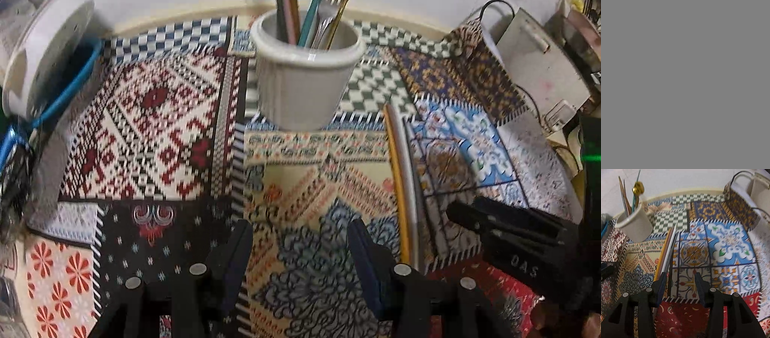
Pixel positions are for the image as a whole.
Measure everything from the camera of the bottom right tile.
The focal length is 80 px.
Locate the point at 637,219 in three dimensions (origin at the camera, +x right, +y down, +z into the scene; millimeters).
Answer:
(-112, -82, 155)

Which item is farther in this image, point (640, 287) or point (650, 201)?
point (650, 201)

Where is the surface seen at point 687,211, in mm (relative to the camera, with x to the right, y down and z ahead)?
(9, -138, 242)

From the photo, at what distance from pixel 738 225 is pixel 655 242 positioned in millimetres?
250

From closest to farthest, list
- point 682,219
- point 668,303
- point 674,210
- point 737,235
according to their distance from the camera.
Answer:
point 668,303, point 737,235, point 682,219, point 674,210

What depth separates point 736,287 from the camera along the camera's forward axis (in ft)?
0.431

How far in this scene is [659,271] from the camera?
0.160 m

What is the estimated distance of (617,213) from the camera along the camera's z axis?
0.292 m

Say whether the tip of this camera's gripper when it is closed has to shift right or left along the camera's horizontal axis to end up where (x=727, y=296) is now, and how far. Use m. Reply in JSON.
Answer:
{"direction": "right", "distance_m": 0.053}

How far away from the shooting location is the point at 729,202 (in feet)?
0.771

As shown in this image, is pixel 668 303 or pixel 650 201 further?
pixel 650 201

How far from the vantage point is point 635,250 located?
0.673 feet

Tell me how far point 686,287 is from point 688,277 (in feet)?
0.070

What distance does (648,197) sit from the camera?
0.273 meters

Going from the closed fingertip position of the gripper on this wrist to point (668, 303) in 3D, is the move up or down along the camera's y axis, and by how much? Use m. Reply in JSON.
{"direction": "down", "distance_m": 0.062}

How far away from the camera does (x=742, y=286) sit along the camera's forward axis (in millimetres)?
129

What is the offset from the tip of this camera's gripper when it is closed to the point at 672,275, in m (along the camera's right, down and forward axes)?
(-0.019, 0.007, 0.033)

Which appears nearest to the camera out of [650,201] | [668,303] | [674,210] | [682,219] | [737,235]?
[668,303]

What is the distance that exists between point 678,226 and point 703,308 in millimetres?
210

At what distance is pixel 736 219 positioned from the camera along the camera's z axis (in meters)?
0.211

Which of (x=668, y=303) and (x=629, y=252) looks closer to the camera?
(x=668, y=303)

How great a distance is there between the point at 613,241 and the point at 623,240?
9.1cm

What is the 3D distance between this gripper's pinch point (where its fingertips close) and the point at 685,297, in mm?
48

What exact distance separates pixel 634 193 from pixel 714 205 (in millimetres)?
267

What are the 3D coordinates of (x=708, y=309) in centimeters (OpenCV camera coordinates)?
(4.6, 10.6, 12.3)

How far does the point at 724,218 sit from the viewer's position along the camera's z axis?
0.215m

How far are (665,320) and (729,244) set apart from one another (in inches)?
8.90
